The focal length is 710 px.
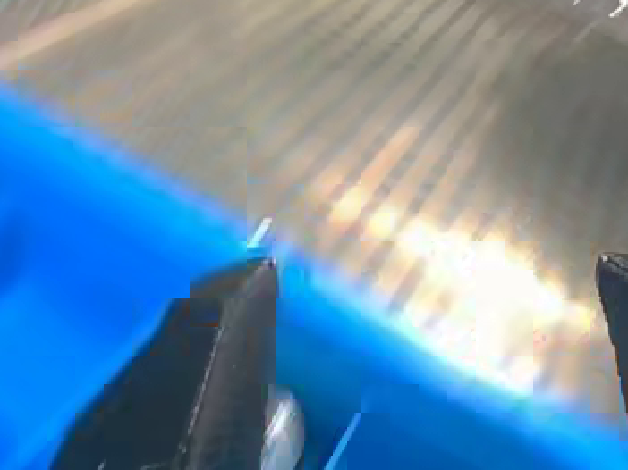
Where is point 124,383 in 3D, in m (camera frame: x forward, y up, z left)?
(0.074, -0.015, 0.019)

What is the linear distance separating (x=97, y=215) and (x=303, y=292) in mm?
60

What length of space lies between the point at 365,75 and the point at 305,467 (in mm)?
228

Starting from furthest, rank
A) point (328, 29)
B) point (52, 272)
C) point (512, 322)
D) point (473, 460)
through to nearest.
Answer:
1. point (328, 29)
2. point (512, 322)
3. point (52, 272)
4. point (473, 460)

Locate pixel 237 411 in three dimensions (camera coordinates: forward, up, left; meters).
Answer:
(0.081, -0.020, 0.009)

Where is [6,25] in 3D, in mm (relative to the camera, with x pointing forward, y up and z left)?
(312, 91, 133)

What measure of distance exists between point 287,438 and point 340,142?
0.169 metres

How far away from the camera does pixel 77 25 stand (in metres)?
0.339

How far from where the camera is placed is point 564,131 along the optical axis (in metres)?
0.364

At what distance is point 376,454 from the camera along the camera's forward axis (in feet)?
0.620

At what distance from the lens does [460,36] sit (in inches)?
16.32

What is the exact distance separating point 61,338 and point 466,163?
7.68 inches

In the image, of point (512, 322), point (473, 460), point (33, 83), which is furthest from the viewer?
point (33, 83)

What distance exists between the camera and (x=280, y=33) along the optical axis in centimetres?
37.4

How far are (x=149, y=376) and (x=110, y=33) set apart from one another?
29.9 cm

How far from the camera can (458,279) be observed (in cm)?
27.1

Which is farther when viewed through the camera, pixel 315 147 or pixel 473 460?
pixel 315 147

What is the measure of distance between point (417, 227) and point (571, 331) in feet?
0.238

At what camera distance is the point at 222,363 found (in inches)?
3.05

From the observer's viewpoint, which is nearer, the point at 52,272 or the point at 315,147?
the point at 52,272

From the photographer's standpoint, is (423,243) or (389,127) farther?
(389,127)

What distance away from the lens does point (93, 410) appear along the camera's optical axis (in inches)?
2.85

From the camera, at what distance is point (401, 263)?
27.1 centimetres
